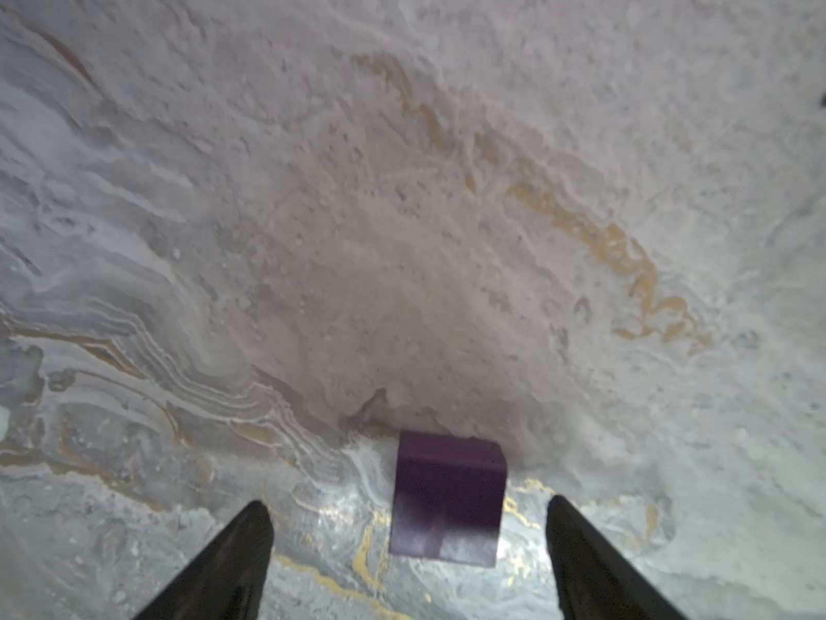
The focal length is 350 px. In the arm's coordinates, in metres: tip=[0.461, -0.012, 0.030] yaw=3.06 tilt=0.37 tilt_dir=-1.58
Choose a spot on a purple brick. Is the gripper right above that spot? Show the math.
Purple brick: at (446, 501)
Going straight down, the gripper lands at: (408, 513)
Error right in the picture: about 0.010 m
Error up in the picture: about 0.006 m
Picture right, in the arm's axes = (cos(yaw), sin(yaw)) = (cos(3.06), sin(3.06)) = (-0.997, 0.082)
Picture up, in the arm's axes = (-sin(yaw), cos(yaw)) = (-0.082, -0.997)
Move = error right * picture right + error up * picture up = 0.010 * (-0.997, 0.082) + 0.006 * (-0.082, -0.997) = (-0.010, -0.005) m
New position = tip + move = (0.461, -0.012) + (-0.010, -0.005) = (0.451, -0.017) m
Length of the move = sqrt((-0.010)^2 + (-0.005)^2) = 0.011 m
Lined up (within 0.02 m)? 0.011 < 0.02, so yes
